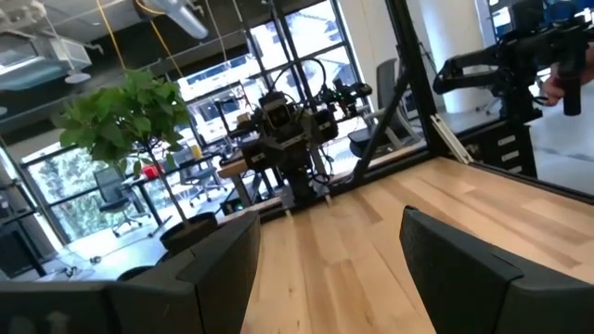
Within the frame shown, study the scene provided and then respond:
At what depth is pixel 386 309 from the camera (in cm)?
35.0

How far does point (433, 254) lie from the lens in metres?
0.082

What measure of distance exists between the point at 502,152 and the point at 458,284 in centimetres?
83.8

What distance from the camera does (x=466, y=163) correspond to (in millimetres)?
658

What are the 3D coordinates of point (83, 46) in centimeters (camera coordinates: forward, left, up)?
(376.0, 274.1, 156.3)

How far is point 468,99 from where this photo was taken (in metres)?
3.813

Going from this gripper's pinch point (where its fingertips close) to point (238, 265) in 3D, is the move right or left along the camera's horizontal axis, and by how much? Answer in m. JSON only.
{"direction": "left", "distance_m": 0.027}

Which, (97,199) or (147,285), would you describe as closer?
(147,285)

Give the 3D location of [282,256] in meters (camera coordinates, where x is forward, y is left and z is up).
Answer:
(0.565, 0.032, -0.162)

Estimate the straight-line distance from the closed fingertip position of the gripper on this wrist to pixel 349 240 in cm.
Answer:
44.0

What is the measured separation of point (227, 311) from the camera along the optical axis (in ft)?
0.245

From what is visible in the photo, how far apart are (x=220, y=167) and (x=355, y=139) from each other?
120.6 cm

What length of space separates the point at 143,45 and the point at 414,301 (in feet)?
14.991

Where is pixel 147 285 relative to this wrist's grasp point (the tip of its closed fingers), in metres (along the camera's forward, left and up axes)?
(-0.054, 0.039, -0.003)

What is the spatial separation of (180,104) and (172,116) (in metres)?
0.040

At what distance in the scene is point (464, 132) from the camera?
78.6cm

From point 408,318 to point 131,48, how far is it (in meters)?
4.634

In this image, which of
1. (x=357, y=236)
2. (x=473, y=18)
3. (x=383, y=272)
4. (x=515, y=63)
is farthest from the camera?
(x=473, y=18)

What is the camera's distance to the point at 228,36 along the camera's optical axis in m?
3.980

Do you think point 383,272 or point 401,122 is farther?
point 401,122

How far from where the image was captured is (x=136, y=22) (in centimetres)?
388.0

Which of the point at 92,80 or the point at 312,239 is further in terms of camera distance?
the point at 92,80

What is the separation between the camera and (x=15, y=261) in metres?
3.316

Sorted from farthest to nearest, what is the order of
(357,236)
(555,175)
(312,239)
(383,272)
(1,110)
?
(1,110) > (555,175) > (312,239) > (357,236) > (383,272)

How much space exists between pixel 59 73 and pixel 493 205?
15.557 feet

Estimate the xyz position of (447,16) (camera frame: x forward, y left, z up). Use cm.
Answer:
(355.6, -176.6, 184.1)

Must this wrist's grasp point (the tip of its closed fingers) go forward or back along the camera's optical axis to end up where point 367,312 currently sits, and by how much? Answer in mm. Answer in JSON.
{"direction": "forward", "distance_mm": 246}
